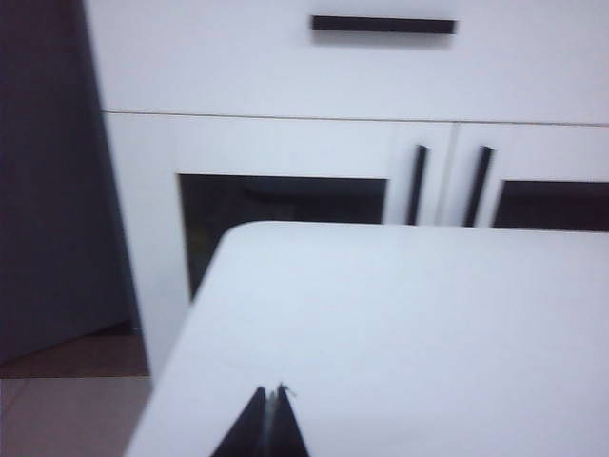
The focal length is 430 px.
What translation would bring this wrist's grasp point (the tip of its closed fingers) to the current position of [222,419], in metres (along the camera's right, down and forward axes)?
(-0.045, 0.076, 0.165)

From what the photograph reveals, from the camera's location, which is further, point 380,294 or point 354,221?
point 354,221

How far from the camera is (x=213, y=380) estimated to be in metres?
0.286

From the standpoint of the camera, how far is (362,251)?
0.452 metres

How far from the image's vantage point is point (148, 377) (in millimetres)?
1231

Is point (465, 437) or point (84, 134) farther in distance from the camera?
point (84, 134)

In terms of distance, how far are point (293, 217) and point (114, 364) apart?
1.002m

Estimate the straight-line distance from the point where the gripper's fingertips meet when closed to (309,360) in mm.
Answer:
219

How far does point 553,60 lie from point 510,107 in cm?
6.2

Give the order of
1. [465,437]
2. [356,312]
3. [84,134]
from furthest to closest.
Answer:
1. [84,134]
2. [356,312]
3. [465,437]

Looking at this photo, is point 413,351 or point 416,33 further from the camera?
point 416,33

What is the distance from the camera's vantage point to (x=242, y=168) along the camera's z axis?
520 mm

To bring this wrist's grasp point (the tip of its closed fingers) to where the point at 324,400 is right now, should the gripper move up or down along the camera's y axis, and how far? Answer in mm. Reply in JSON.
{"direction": "down", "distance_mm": 71}

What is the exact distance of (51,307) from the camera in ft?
4.025

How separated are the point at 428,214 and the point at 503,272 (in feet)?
0.490

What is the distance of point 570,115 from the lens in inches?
19.62

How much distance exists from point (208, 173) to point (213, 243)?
0.097m

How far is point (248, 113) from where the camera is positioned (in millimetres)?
490

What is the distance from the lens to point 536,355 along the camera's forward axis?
32.0 cm

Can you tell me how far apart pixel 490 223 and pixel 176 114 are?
0.409m

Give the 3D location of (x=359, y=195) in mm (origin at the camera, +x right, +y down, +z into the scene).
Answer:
(58, -43, 541)

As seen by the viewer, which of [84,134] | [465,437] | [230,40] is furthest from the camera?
[84,134]

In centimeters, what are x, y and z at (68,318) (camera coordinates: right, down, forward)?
(-70.8, 25.7, 125.8)

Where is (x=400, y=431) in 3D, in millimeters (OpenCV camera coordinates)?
(52, 120, 257)

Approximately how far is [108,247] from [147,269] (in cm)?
69.3

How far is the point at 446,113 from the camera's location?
1.626 ft

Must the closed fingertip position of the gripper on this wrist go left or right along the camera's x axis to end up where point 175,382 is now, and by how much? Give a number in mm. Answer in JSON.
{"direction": "left", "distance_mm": 81}
